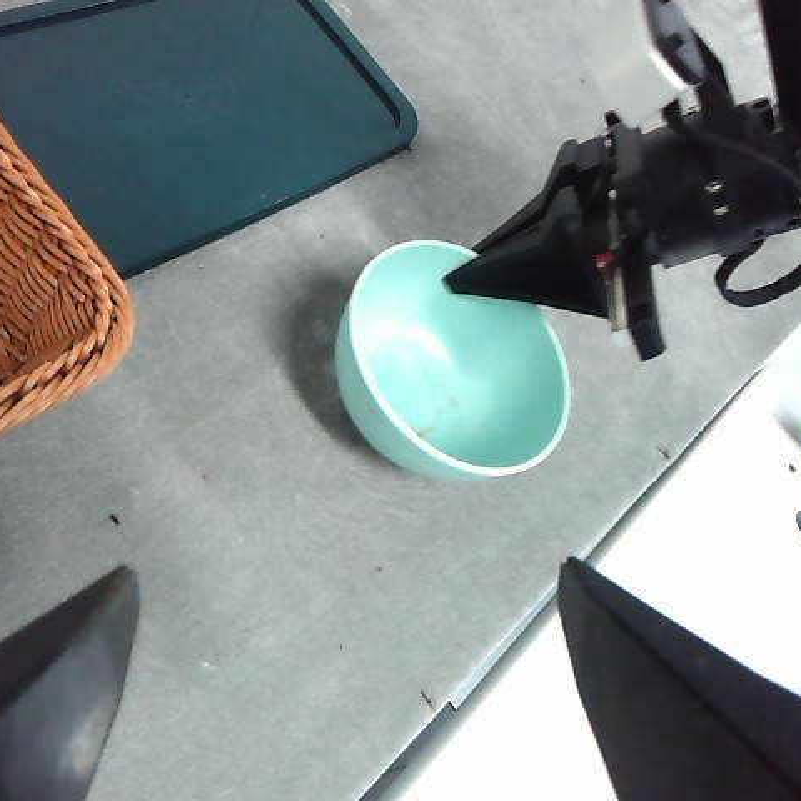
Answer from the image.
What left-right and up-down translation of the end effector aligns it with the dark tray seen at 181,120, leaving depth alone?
Left: 95 mm and up: 69 mm.
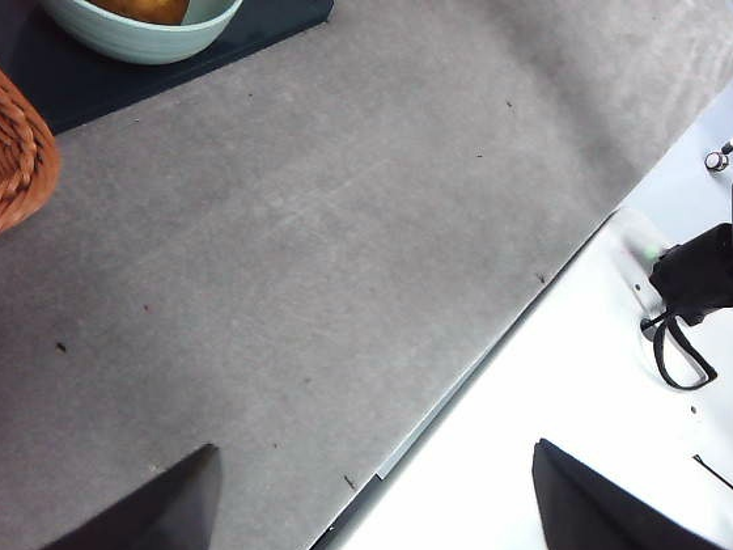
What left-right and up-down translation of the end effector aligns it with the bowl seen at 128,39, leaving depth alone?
Left: 135 mm and up: 97 mm.
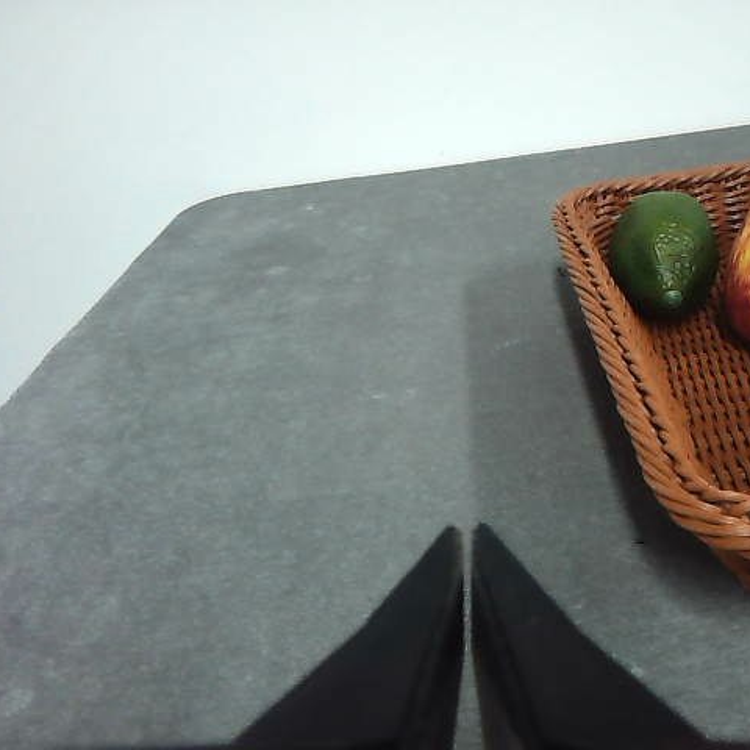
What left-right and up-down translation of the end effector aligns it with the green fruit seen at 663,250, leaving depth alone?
Right: 96 mm and up: 5 mm.
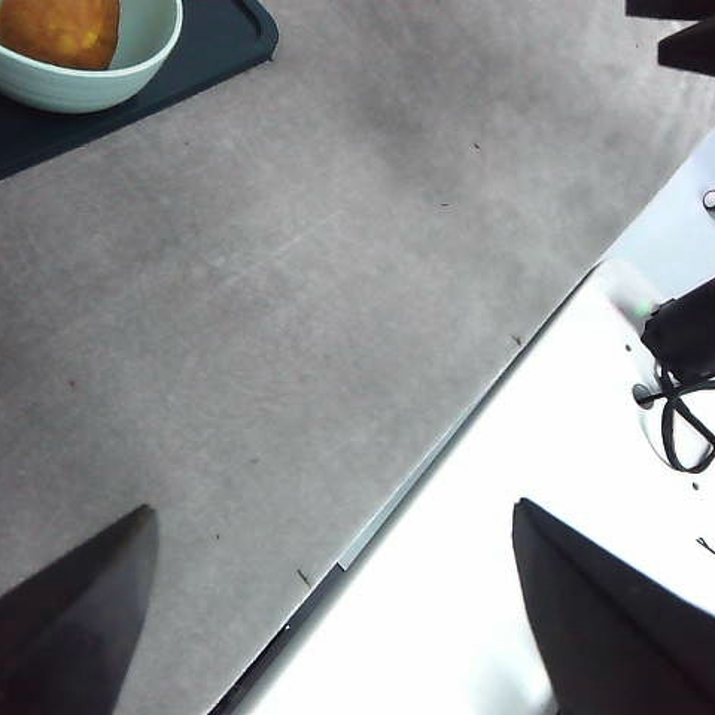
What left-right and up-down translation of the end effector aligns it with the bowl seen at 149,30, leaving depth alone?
Left: 101 mm and up: 108 mm.
